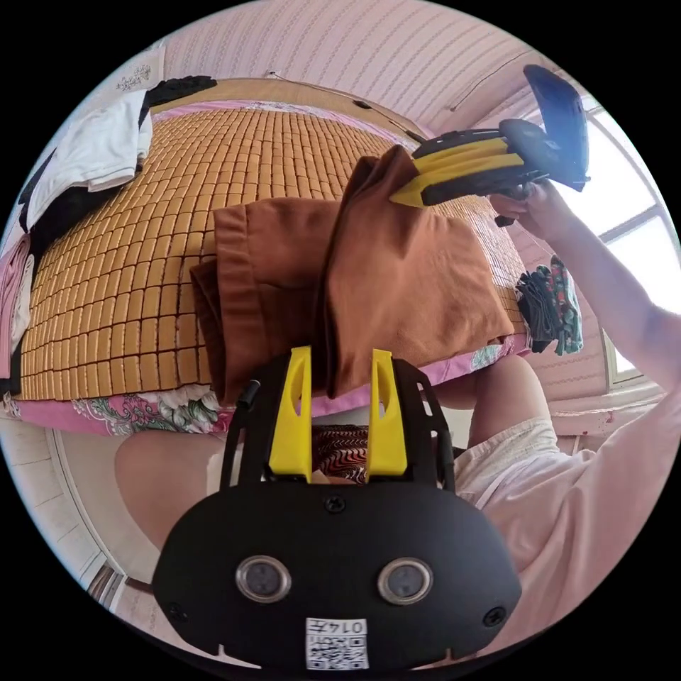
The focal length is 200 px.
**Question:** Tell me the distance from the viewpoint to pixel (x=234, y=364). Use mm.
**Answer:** About 132 mm

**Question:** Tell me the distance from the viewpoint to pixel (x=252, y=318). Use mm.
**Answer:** About 146 mm

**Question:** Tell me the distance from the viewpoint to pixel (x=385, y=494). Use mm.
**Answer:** About 48 mm

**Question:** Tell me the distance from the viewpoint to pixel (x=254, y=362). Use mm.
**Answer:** About 139 mm

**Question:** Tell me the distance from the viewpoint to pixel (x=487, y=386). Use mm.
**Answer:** About 385 mm

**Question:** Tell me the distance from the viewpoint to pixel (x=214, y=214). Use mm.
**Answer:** About 144 mm

